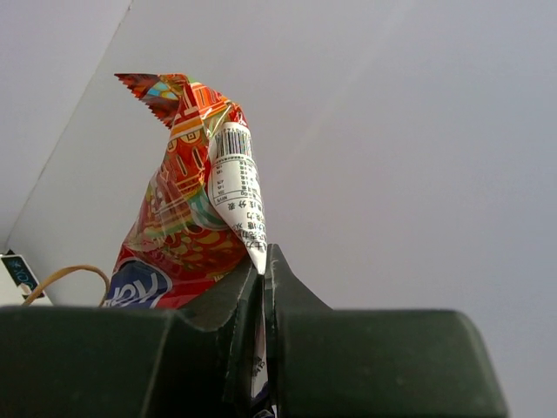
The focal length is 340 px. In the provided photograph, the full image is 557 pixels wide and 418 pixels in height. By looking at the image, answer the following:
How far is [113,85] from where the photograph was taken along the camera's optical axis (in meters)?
0.56

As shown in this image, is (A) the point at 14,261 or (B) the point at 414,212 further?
(A) the point at 14,261

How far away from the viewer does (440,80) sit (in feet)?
1.16

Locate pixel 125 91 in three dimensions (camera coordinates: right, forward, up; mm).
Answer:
(-251, 553, 200)

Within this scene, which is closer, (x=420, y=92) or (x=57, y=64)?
(x=420, y=92)

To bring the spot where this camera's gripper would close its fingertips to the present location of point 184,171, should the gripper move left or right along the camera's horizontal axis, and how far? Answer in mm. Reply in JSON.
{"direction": "left", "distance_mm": 30}

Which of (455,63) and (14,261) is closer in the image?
(455,63)

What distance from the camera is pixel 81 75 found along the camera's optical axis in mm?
570

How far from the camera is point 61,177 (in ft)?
2.03

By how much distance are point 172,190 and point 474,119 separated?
325mm

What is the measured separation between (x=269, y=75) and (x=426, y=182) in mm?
238

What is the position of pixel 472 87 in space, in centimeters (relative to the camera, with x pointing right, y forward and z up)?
(19.5, 34.0, 12.8)

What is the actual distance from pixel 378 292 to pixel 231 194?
308mm

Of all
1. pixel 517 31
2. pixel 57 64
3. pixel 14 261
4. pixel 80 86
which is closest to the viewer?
pixel 517 31

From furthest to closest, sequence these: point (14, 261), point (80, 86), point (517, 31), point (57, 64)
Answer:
point (14, 261) → point (80, 86) → point (57, 64) → point (517, 31)

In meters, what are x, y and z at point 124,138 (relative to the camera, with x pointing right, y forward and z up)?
(-0.252, 0.556, 0.123)

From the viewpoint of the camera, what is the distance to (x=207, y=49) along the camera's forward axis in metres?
0.48

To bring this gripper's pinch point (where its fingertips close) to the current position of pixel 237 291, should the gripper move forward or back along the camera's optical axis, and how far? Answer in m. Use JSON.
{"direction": "back", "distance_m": 0.058}

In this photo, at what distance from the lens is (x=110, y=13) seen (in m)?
0.54

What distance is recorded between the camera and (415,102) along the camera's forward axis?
0.36 meters

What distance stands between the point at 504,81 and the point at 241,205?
1.096ft

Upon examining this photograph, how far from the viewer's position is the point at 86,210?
1.950 feet

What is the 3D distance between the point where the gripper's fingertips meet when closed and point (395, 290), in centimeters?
27.6

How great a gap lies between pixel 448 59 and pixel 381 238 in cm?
19.9

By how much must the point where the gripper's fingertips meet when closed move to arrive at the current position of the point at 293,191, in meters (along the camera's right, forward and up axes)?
(0.025, 0.282, 0.046)

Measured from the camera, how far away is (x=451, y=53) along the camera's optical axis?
1.139 ft

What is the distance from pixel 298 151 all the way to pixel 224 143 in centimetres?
30.4
